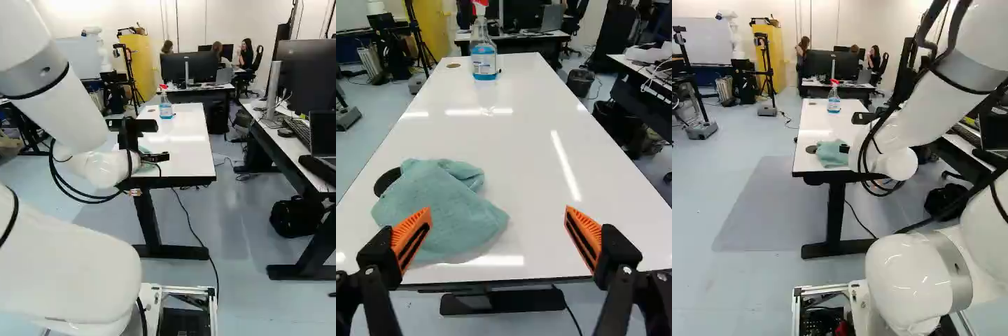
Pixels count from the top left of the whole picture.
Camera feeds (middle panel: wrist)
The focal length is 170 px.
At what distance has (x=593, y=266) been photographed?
0.124 metres

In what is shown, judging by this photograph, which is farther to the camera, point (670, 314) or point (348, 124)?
point (348, 124)

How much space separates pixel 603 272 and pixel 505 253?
0.141 metres

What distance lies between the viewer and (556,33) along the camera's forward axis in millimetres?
2194

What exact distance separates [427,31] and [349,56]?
6.448 ft

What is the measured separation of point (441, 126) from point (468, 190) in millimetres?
298

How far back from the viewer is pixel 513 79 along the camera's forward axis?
2.440 feet

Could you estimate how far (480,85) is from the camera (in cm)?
68.9

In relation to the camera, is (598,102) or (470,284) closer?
(470,284)

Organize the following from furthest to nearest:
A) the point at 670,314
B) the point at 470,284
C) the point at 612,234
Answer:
the point at 470,284
the point at 612,234
the point at 670,314

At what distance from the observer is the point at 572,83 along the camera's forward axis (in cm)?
198.7

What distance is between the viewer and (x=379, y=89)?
2739mm

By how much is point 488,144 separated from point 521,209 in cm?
19.4

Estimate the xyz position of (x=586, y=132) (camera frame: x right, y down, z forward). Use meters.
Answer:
(0.217, -0.093, 0.457)

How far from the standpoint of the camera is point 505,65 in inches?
35.12

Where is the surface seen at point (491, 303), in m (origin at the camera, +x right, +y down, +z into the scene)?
(-0.057, 0.595, 0.704)

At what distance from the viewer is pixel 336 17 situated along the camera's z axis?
2960 mm
